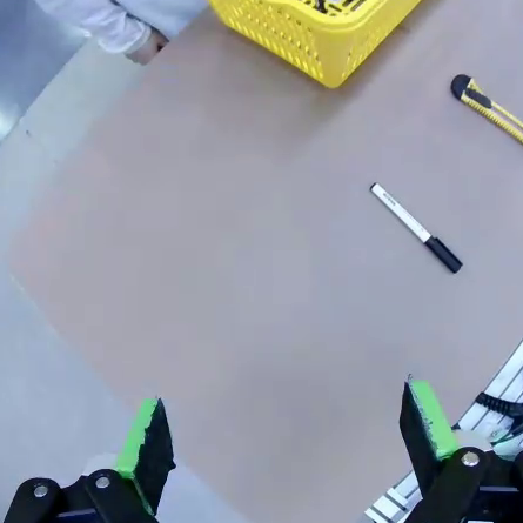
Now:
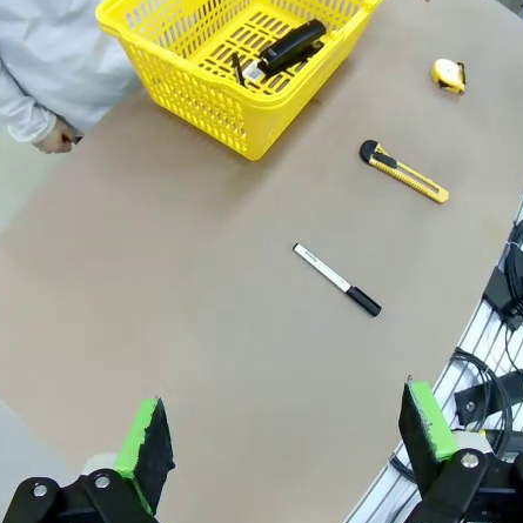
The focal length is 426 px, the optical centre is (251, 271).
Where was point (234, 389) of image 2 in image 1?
[292, 335]
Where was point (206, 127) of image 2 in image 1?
[279, 51]
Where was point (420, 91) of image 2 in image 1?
[519, 26]
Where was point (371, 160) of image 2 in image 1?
[464, 97]
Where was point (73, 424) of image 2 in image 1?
[125, 357]
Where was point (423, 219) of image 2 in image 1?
[516, 169]
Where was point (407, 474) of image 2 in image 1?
hidden
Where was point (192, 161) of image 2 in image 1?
[265, 87]
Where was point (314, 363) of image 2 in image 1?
[380, 317]
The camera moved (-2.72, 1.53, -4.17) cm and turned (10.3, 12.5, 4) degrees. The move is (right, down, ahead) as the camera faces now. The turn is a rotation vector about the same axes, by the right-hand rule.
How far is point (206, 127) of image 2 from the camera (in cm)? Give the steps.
Match in image 1: (279, 51)
Lens distortion: too large to triangulate
Depth by eye: about 54.2 cm
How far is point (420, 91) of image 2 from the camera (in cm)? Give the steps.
Match in image 1: (519, 26)
Lens distortion: too large to triangulate
Depth by eye: about 62.1 cm
